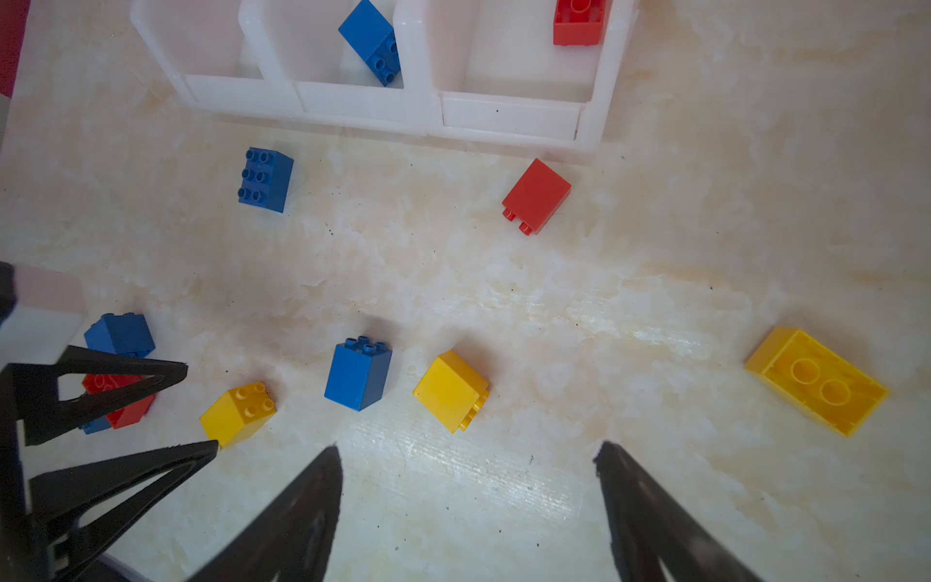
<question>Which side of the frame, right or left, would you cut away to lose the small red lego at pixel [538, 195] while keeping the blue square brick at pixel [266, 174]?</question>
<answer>Right</answer>
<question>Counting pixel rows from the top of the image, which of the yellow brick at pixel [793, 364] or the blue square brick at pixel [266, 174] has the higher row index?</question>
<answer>The yellow brick</answer>
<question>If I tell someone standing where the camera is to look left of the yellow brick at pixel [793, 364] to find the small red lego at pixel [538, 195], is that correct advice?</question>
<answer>Yes</answer>
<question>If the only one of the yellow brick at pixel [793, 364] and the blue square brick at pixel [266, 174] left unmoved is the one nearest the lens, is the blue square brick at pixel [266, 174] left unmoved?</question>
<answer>No</answer>
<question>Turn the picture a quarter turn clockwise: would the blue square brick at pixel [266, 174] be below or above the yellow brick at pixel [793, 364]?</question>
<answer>Above</answer>
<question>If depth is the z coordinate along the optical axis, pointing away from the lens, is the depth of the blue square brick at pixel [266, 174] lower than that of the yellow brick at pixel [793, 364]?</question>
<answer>No</answer>
